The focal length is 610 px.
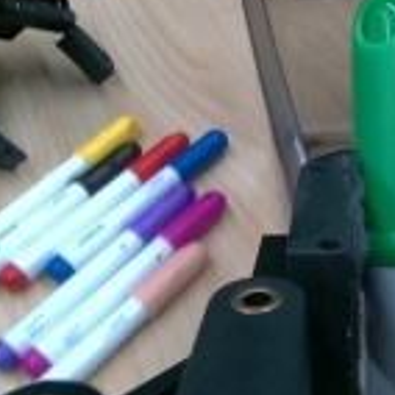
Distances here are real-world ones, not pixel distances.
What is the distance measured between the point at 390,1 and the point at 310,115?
31.3 centimetres

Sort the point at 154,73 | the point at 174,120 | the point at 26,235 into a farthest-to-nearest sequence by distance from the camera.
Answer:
the point at 154,73 > the point at 174,120 > the point at 26,235

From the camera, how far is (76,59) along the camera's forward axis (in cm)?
45.0

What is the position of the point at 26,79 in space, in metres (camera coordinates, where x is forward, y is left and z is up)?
(0.468, 0.117, 0.085)

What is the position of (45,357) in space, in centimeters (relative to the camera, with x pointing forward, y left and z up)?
(31.1, 6.7, -7.4)

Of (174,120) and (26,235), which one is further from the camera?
(174,120)

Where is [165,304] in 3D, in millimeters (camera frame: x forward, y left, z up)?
(330, 14, -55)

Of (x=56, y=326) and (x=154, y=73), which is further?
(x=154, y=73)

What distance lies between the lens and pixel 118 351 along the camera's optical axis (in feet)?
1.060

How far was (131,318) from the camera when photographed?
319 millimetres

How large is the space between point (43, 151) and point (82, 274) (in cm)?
11.3

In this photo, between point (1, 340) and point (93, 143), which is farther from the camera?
point (93, 143)

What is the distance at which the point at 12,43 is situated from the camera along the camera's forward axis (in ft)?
1.630

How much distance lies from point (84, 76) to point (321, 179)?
1.297ft

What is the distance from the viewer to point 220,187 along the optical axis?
388 mm

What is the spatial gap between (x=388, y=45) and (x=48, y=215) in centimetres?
29.3

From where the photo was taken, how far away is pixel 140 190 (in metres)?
0.374

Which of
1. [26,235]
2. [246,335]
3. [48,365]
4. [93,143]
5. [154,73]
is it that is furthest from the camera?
[154,73]

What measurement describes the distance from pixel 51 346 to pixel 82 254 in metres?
0.052

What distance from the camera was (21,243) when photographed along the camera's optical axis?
13.98 inches

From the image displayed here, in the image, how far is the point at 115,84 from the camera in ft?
1.507

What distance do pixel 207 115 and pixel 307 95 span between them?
7.5 cm

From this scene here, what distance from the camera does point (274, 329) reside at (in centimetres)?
6.7
